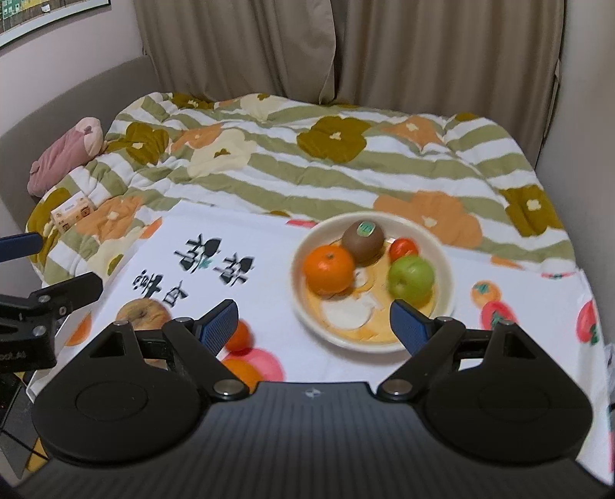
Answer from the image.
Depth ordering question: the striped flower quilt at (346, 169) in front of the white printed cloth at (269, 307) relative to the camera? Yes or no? no
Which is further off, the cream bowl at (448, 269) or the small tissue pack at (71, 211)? the small tissue pack
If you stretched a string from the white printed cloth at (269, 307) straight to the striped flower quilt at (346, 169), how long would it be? roughly 609 millimetres
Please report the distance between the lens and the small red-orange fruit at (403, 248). roughly 330 millimetres
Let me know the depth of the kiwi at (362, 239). roughly 336 millimetres
